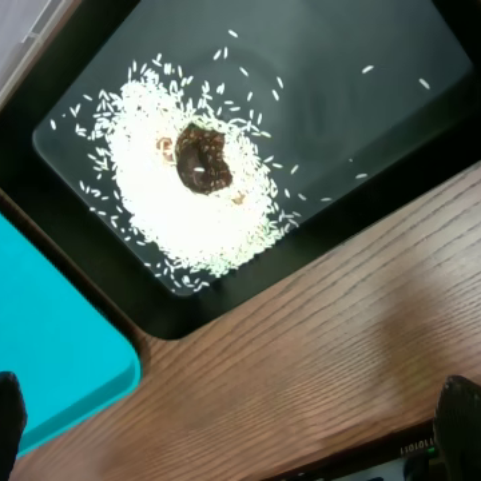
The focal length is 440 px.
How far are the tips of the gripper jaws from the black tray located at column 442, row 126, in cm? Answer: 21.1
